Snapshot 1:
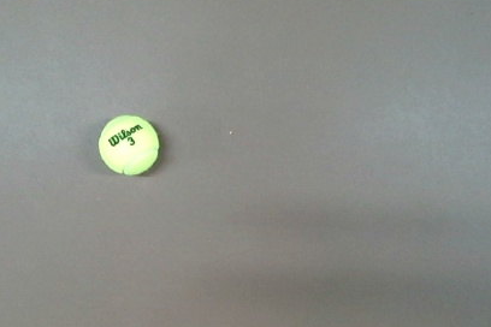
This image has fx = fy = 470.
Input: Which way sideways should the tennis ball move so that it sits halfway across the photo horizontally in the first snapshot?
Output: Right.
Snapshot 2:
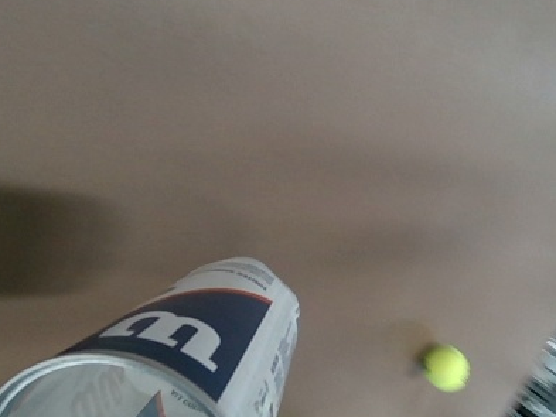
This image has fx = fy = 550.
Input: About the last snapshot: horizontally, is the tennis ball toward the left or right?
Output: Right.
